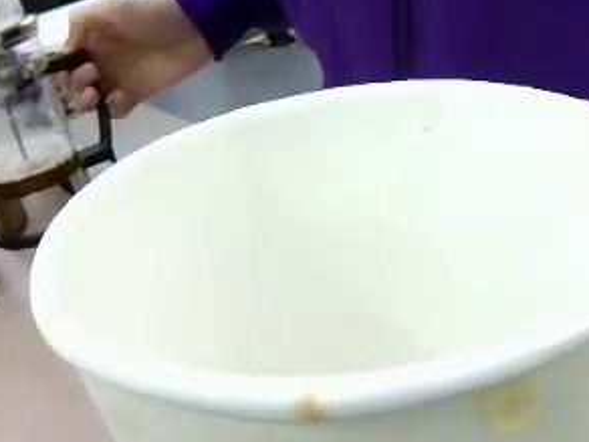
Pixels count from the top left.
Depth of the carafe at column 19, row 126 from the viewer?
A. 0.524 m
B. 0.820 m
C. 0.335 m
A
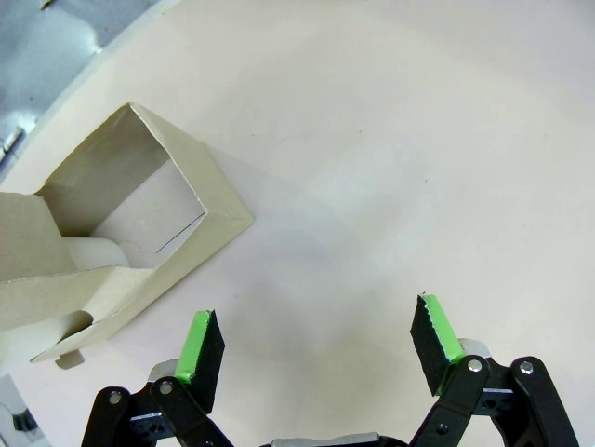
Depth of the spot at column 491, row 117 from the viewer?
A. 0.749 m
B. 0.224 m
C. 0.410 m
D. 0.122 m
B
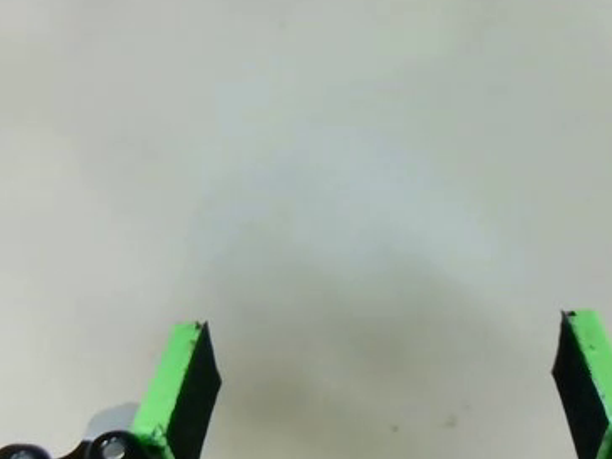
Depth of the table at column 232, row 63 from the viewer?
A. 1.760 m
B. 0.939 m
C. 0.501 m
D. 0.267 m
D
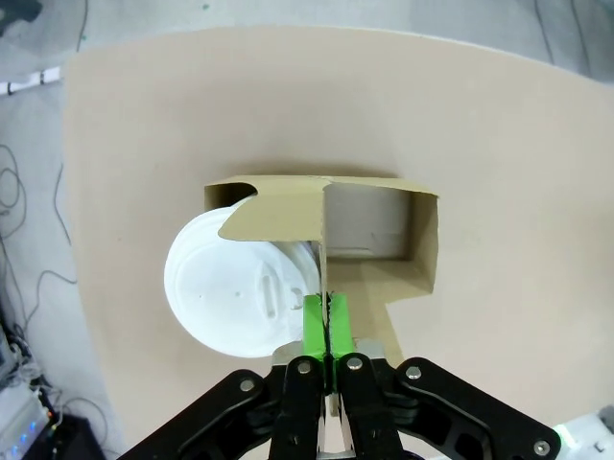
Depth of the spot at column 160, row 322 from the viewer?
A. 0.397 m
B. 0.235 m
A
